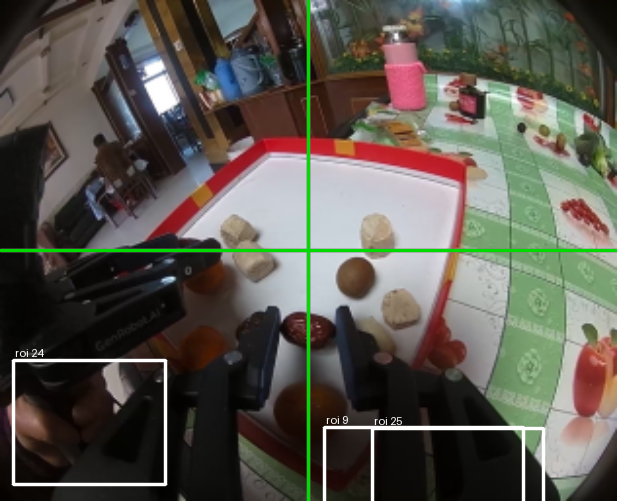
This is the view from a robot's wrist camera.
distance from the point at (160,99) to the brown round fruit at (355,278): 190.6 inches.
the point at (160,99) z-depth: 118.9 inches.
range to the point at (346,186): 9.0 inches.
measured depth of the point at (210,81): 51.2 inches.
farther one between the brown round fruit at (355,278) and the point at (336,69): The point at (336,69).
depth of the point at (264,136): 58.4 inches.
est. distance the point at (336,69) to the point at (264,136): 26.7 inches.
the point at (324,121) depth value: 51.6 inches.
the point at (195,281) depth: 6.6 inches.
